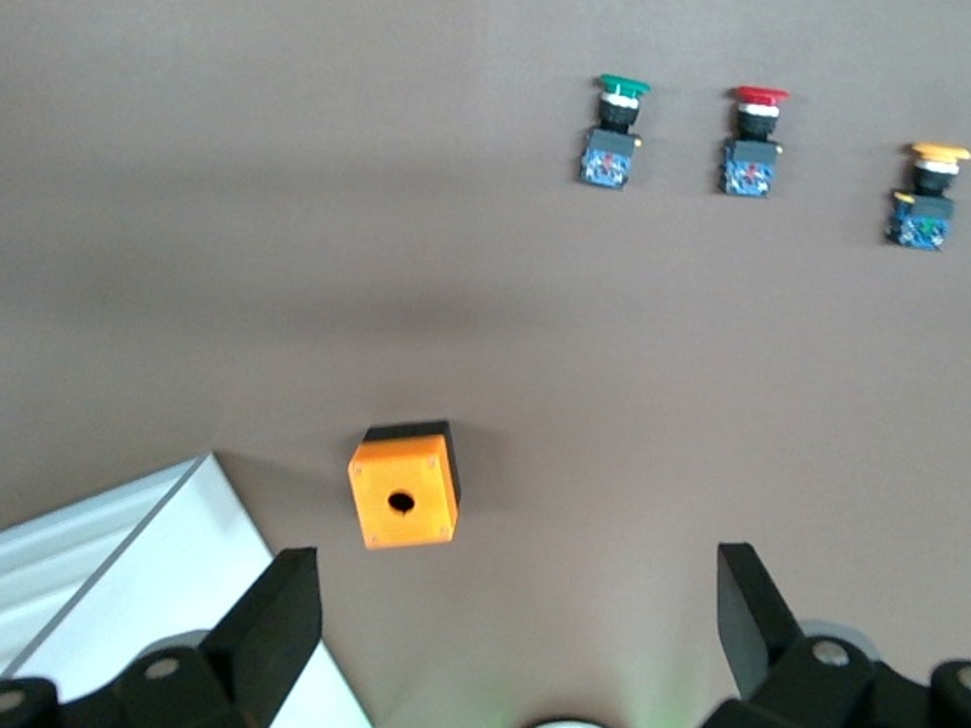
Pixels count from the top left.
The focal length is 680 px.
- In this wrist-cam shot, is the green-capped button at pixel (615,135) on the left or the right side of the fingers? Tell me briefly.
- Relative to my fingers, the green-capped button at pixel (615,135) is on my right.
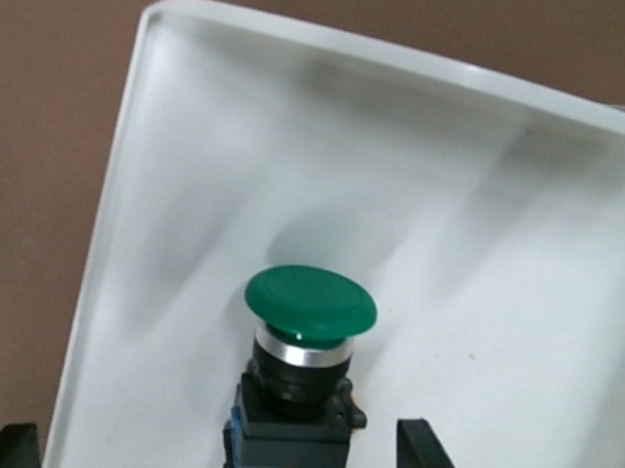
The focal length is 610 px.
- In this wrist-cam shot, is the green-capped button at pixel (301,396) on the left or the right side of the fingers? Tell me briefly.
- Relative to my fingers, the green-capped button at pixel (301,396) is on my right.
